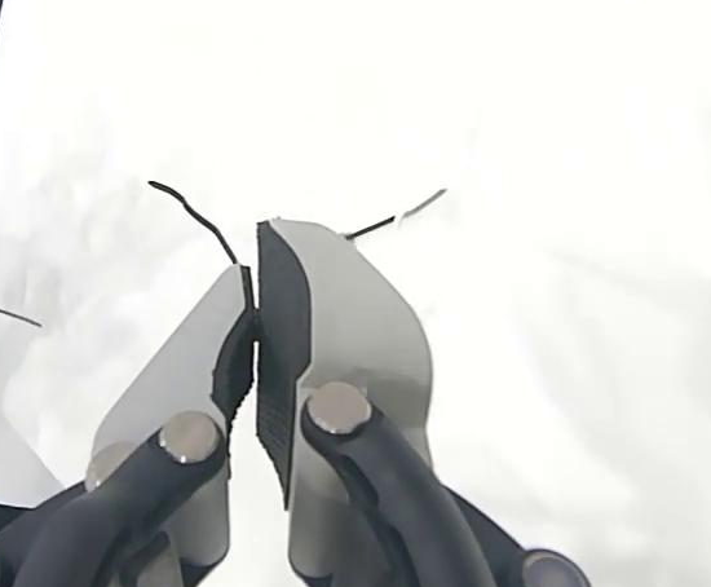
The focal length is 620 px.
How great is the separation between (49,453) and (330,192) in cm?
29.6

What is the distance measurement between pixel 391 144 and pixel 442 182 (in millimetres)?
33

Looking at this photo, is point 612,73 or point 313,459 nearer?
point 313,459

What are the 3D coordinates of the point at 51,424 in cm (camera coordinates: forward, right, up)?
(43.7, -22.2, -9.8)

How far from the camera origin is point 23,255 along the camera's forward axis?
463mm

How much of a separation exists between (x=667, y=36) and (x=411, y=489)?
0.212m

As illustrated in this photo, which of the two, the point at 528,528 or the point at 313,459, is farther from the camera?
the point at 528,528

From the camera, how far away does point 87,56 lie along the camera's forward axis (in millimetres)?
422

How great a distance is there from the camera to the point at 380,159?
28.7cm

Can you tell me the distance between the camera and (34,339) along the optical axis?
452 mm

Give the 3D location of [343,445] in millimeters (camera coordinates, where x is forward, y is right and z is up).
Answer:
(79, -2, -19)

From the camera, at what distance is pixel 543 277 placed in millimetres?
248

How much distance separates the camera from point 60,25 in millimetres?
442

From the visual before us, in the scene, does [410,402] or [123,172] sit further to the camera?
[123,172]

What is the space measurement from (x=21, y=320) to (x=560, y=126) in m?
0.416

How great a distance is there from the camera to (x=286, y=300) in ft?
0.316

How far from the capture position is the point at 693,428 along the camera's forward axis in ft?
0.727

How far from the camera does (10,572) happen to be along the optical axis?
6.8 cm

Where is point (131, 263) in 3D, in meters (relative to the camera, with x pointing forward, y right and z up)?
(0.389, -0.147, 0.016)

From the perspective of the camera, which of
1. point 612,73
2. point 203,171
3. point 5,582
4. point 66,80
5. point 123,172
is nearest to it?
point 5,582

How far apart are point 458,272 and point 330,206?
7.3 cm

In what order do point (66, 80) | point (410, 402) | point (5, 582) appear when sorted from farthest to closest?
point (66, 80) → point (410, 402) → point (5, 582)

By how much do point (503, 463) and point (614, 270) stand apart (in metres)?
0.086
